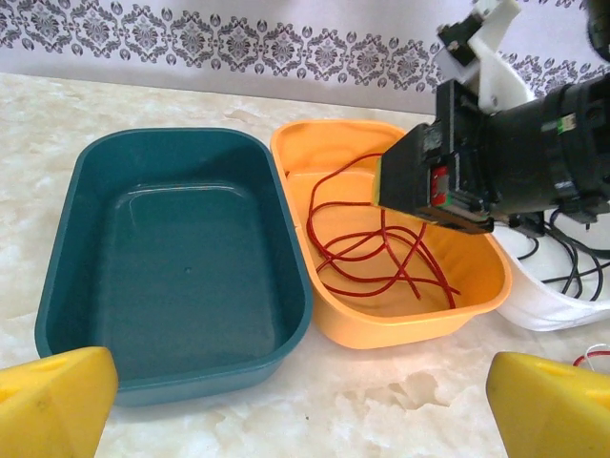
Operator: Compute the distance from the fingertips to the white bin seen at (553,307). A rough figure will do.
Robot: 28 centimetres
